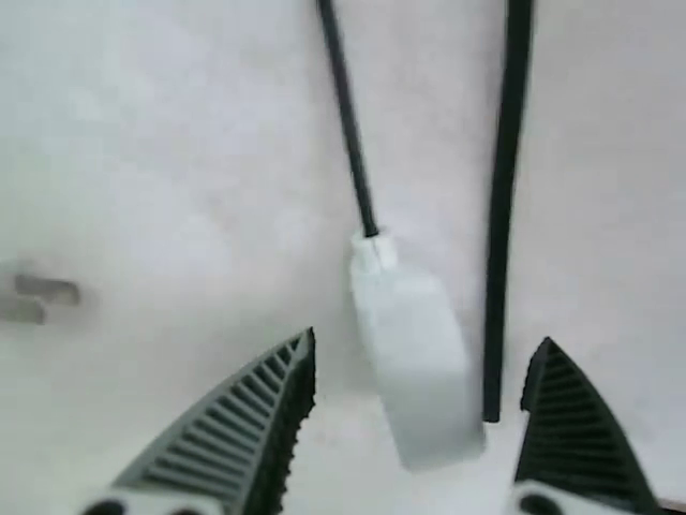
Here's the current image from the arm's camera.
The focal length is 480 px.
i need the depth for point (519, 190) Around 4.6 inches
i need the depth for point (50, 401) Around 5.6 inches
i need the depth for point (356, 410) Around 5.8 inches
i need the depth for point (595, 107) Around 4.3 inches
i need the depth for point (164, 327) Around 5.2 inches
i need the depth for point (654, 160) Around 4.5 inches
